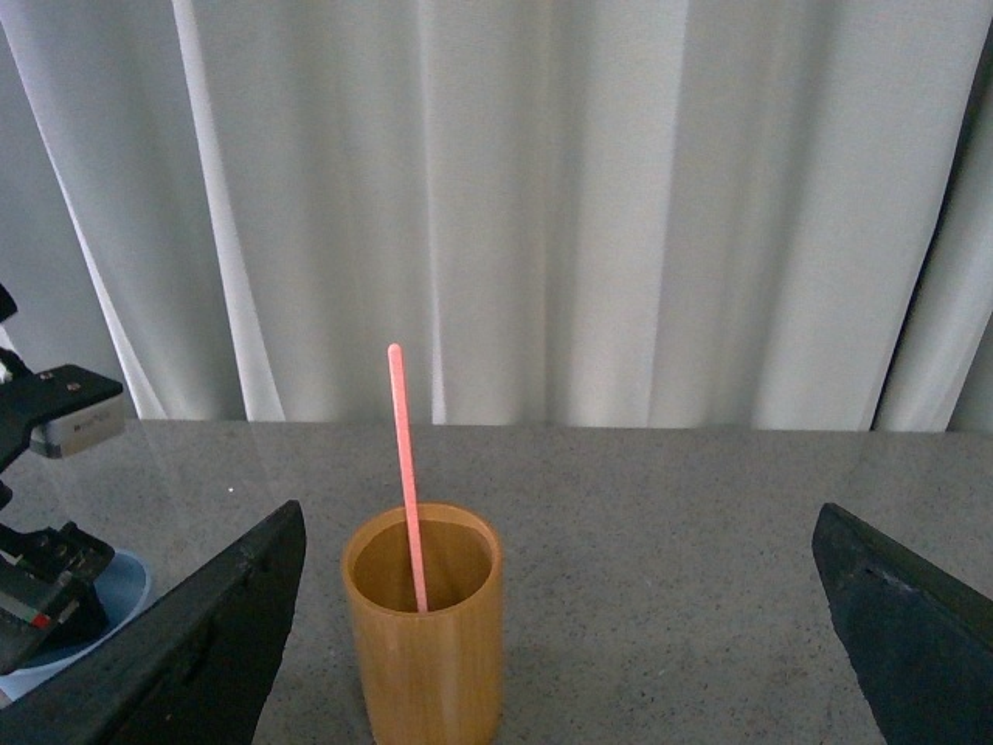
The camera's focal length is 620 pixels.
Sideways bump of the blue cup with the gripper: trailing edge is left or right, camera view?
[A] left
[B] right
B
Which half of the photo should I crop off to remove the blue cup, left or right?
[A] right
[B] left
B
